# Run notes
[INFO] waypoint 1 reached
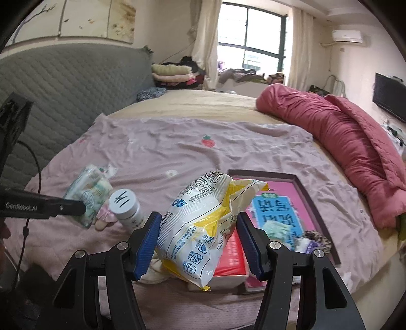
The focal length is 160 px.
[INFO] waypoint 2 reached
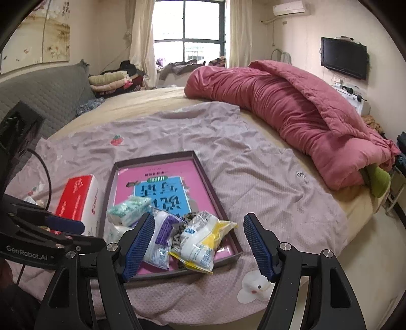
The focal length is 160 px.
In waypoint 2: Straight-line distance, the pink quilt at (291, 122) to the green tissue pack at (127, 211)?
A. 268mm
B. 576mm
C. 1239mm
B

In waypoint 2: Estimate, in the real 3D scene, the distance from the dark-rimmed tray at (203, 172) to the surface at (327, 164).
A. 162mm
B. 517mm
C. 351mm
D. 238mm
C

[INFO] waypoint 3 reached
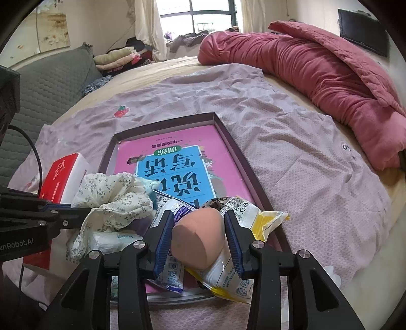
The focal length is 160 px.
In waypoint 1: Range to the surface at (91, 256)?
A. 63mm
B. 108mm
A

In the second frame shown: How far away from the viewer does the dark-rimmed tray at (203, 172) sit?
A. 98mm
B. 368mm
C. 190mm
B

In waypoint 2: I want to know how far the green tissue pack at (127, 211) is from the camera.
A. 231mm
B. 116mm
A

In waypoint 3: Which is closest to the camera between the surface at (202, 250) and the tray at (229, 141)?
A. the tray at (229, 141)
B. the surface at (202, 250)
B

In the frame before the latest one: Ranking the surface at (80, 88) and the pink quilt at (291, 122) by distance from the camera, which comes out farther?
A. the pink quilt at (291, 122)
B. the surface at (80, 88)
B

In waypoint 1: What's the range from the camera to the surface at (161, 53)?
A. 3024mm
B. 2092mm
B

